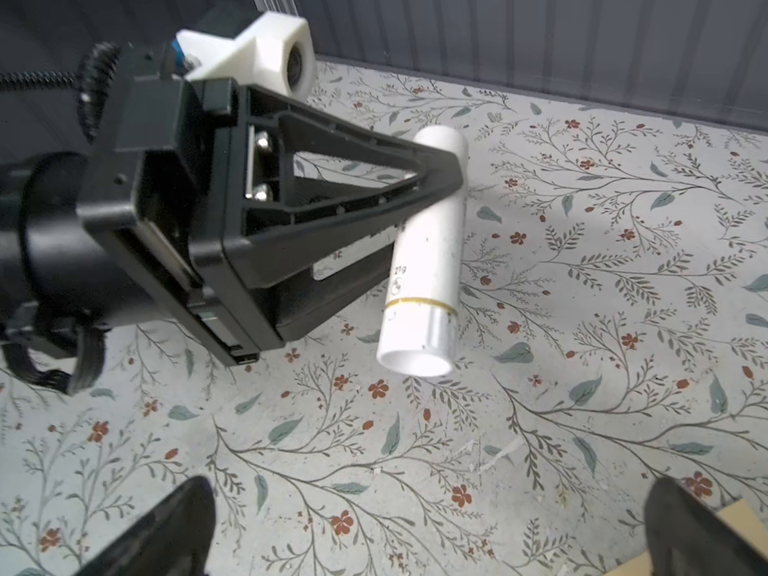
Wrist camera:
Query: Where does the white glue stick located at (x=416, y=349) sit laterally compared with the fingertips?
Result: left 3 millimeters
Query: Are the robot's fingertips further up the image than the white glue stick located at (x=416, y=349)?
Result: no
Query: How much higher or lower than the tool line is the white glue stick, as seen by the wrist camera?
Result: up 5 millimeters
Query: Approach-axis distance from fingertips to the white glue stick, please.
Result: ~42 millimeters
